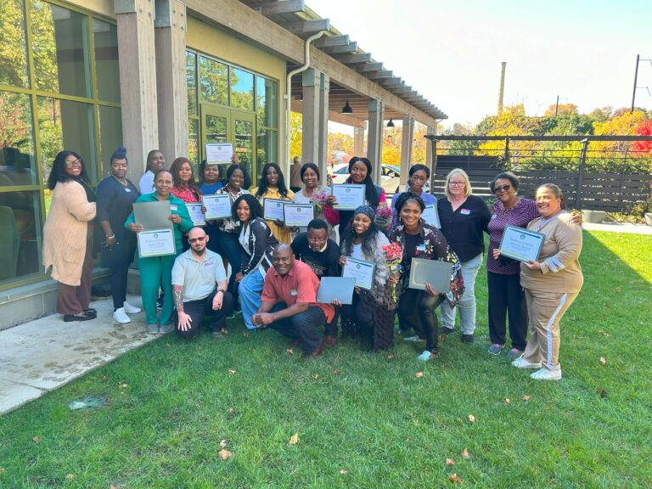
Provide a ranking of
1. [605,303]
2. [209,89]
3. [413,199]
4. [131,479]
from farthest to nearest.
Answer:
[209,89] > [605,303] > [413,199] > [131,479]

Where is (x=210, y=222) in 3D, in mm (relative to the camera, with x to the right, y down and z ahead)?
(-1340, -250, 5484)

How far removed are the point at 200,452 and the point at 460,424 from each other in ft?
5.89

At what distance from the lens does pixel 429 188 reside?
1661cm

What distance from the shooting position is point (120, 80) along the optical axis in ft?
18.7

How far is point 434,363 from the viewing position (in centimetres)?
440

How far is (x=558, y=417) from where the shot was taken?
3502 mm

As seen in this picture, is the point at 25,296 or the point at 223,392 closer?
the point at 223,392

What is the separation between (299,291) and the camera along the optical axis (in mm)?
4441

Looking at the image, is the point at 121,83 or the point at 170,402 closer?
the point at 170,402

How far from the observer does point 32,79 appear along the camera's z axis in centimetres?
514

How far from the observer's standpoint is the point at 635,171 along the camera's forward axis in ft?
50.5

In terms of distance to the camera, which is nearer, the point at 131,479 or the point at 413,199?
the point at 131,479

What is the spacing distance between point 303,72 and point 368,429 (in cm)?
901

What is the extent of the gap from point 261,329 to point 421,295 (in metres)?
1.73

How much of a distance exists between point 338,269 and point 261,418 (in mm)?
1788

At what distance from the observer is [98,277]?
5.93 meters

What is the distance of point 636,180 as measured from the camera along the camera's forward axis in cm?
1512

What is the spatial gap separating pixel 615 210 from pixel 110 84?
15.3 metres

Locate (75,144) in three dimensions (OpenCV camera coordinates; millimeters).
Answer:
(-3093, -1234, 5867)

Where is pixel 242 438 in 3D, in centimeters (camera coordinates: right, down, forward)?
(-55, 129, 314)

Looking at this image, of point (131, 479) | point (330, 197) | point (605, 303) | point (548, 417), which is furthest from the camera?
point (605, 303)

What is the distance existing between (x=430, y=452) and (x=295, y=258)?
8.21 feet
